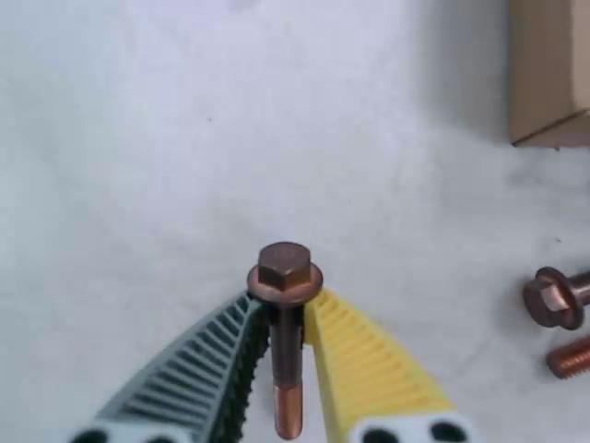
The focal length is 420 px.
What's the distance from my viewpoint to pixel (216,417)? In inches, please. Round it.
Maybe 3 inches.

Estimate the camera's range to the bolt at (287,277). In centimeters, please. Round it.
11 centimeters.

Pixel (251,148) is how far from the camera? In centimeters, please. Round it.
It's about 17 centimeters away.

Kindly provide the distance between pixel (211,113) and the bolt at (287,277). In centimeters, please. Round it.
approx 9 centimeters

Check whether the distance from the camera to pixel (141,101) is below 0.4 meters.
yes

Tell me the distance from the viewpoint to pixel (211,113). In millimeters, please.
170 millimeters.

